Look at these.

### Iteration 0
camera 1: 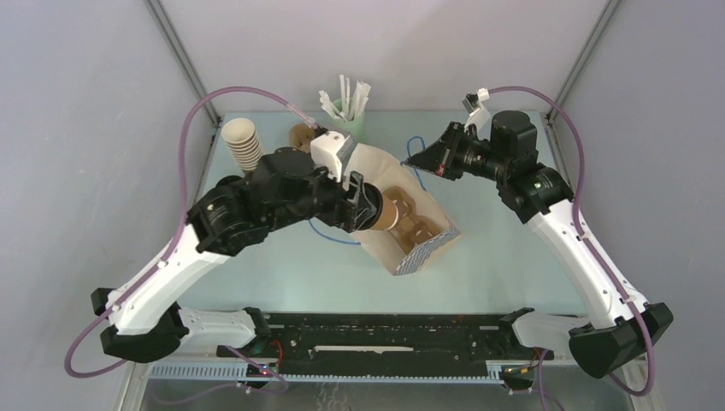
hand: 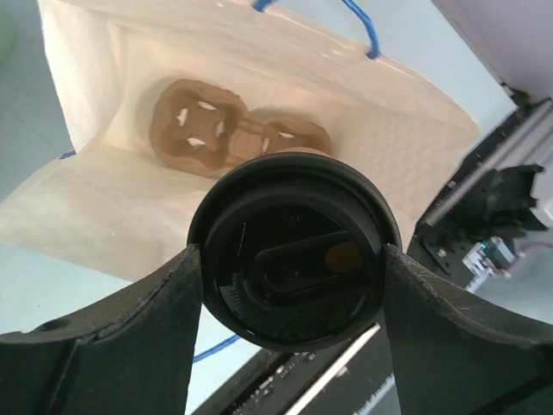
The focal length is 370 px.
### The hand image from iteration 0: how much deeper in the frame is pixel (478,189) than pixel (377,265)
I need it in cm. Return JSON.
{"answer_cm": 44.4}

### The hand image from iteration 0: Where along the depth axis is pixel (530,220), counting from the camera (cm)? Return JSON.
{"answer_cm": 44.5}


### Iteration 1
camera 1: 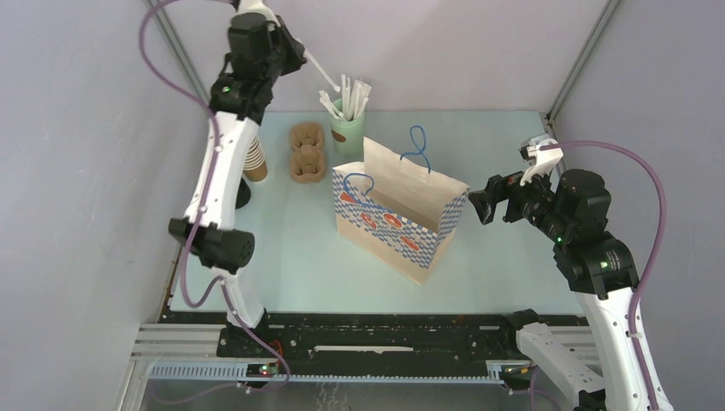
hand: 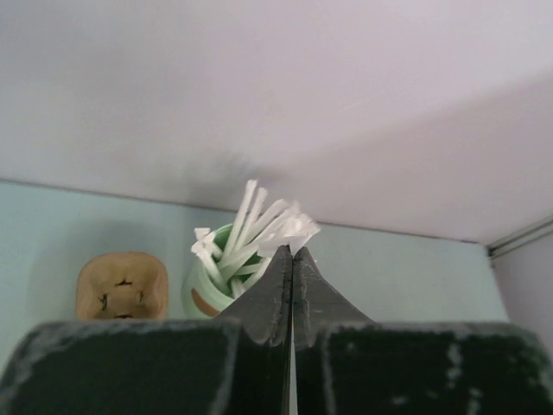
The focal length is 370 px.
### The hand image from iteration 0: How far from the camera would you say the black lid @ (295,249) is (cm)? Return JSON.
{"answer_cm": 14.3}

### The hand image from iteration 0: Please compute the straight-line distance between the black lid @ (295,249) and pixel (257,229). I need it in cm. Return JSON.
{"answer_cm": 1.7}

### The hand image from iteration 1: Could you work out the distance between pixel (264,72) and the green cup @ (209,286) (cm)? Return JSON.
{"answer_cm": 25.2}

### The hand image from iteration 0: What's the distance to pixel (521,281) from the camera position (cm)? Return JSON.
{"answer_cm": 58.4}

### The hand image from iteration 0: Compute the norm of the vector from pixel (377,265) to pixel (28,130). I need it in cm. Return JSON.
{"answer_cm": 50.9}

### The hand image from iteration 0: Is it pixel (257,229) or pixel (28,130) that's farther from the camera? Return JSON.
{"answer": "pixel (28,130)"}

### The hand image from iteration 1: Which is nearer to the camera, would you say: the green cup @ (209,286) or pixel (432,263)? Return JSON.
{"answer": "green cup @ (209,286)"}

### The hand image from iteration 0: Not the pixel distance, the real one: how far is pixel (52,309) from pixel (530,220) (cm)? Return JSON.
{"answer_cm": 59.2}

